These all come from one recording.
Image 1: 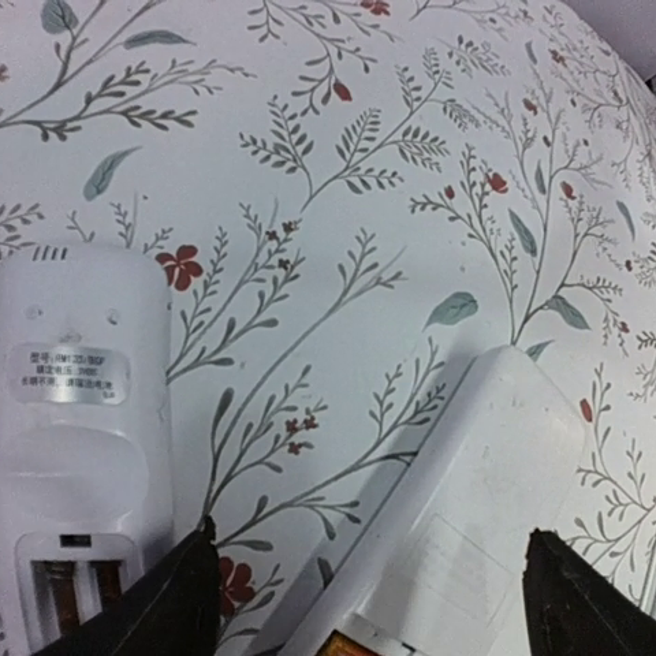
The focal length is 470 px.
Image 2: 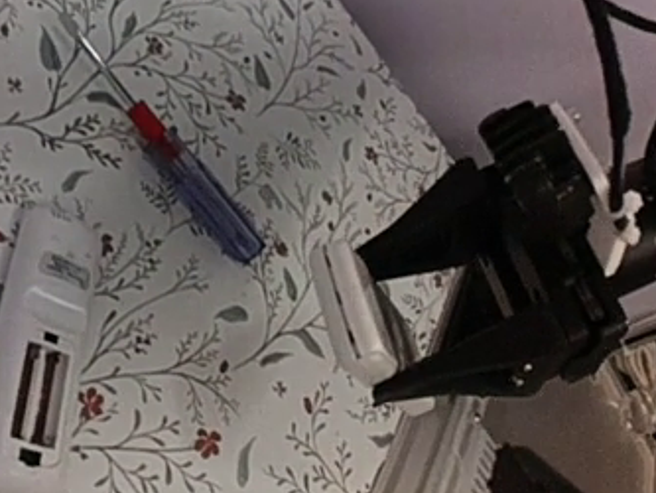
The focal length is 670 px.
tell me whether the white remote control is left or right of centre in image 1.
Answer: Left.
